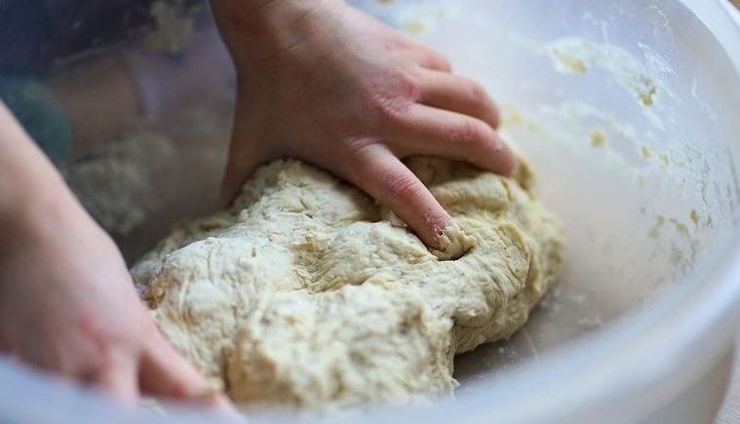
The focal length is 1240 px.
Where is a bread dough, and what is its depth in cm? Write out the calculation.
Position in the image: (349, 286)
Edge pixels: (153, 312), (560, 256)
Apparent size = √((560 - 153)² + (312 - 256)²) = 411 px
True size ≈ 25.0 cm
Distance from the camera = focal length × true size / apparent size = 1240 × 25.0 / 411 = 75.4 cm
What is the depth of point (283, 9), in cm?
84.6
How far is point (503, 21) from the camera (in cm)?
97.4
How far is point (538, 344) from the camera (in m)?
0.864
